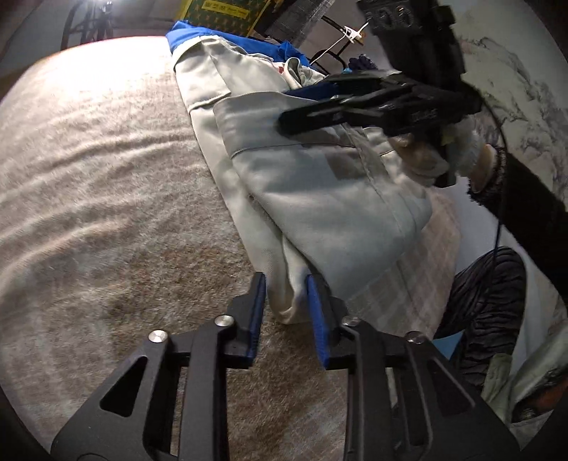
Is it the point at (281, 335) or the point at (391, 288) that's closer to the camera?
The point at (281, 335).
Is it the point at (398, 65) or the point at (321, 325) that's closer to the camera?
The point at (321, 325).
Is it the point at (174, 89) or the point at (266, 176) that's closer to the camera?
The point at (266, 176).
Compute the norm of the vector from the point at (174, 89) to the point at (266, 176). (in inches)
Around 6.5in.
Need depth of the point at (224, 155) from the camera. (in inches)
Depth: 5.8in.
